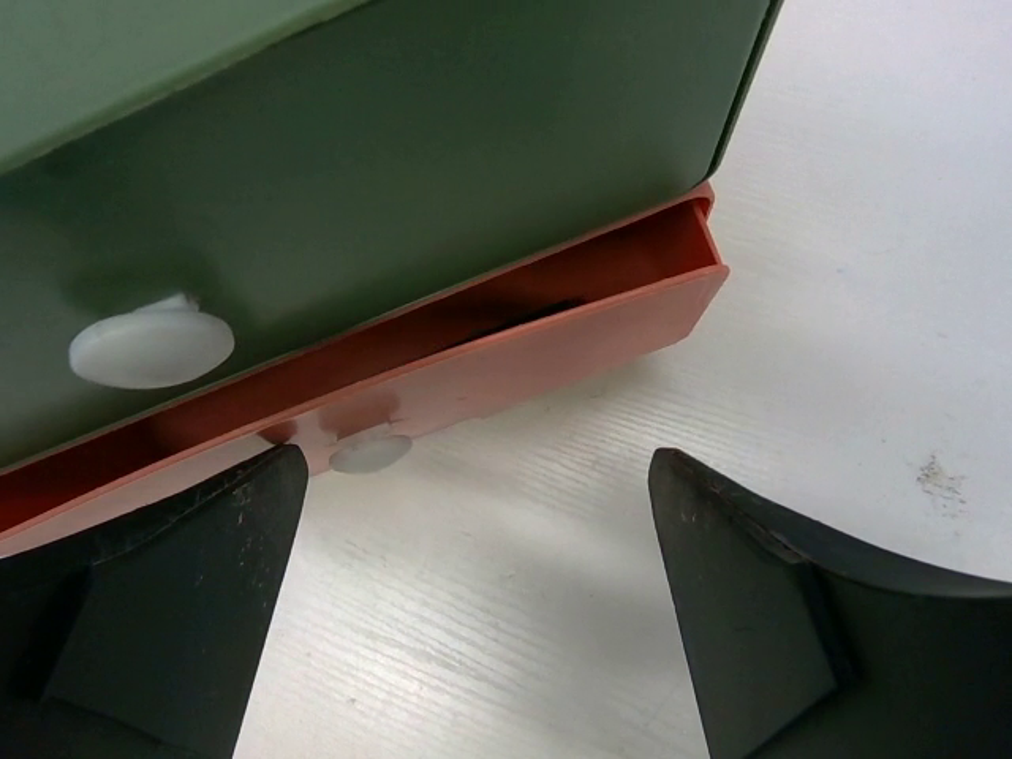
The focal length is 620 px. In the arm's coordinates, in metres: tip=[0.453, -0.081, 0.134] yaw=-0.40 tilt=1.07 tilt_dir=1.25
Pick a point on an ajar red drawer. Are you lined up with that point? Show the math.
Ajar red drawer: at (522, 340)
Going straight down, the gripper lands at: (524, 479)
Offset right in the picture ~ 0.013 m
Offset up in the picture ~ 0.024 m
Picture right, in the arm's axes = (cos(yaw), sin(yaw)) = (cos(-0.40), sin(-0.40)) = (0.921, -0.389)
Picture up, in the arm's axes = (-sin(yaw), cos(yaw)) = (0.389, 0.921)
Move = offset right * picture right + offset up * picture up = 0.013 * (0.921, -0.389) + 0.024 * (0.389, 0.921) = (0.021, 0.017) m
Goal = tip + move = (0.453, -0.081) + (0.021, 0.017) = (0.474, -0.064) m
Distance to move = sqrt(0.021**2 + 0.017**2) = 0.027 m
Lined up (within 0.02 m)? 0.027 >= 0.02, so no
